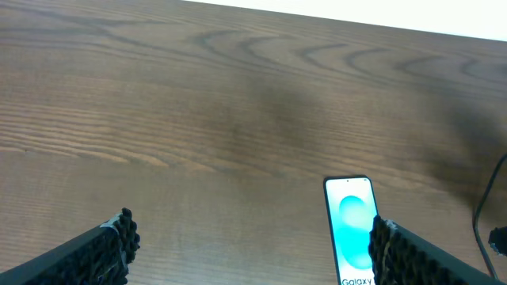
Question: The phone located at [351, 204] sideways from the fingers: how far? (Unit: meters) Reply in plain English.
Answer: To line the gripper up with the phone located at [351, 204], it needs to move 0.145 meters to the right.

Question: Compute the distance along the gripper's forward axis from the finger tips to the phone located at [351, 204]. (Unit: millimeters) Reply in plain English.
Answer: The approach-axis offset between the TCP and the phone located at [351, 204] is 237 millimeters.

